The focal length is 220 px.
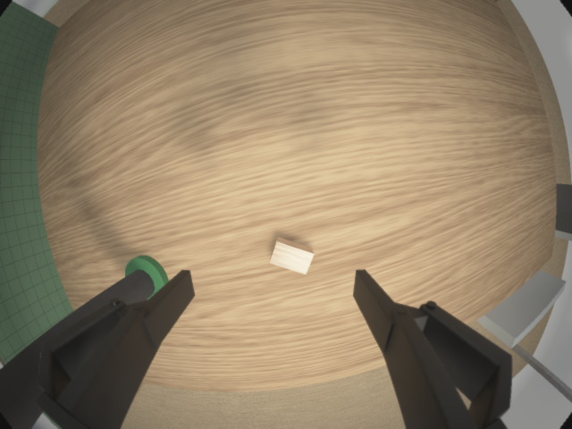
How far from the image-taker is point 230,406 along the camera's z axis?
57.07 inches

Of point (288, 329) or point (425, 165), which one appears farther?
point (288, 329)

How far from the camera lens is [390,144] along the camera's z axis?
0.29m

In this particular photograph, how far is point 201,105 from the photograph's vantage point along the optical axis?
0.930 ft

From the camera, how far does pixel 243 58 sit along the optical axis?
0.27 meters

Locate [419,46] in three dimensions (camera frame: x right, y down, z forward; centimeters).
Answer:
(25.1, -31.7, 26.3)

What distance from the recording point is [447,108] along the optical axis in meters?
0.28

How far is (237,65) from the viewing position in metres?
0.28

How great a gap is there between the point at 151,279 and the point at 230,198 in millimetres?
193

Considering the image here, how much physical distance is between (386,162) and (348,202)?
0.09m

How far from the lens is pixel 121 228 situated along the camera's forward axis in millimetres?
310

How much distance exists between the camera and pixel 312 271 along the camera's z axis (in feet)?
1.04

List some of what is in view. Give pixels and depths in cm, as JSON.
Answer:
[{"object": "block", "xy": [291, 256], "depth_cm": 28.7}]

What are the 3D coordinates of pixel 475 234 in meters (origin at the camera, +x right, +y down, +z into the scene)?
(0.374, 0.040, 0.311)

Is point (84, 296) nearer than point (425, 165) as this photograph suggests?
No

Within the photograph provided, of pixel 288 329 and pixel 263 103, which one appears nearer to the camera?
pixel 263 103

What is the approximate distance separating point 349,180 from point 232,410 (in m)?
2.38

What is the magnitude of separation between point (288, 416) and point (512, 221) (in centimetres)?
233.5
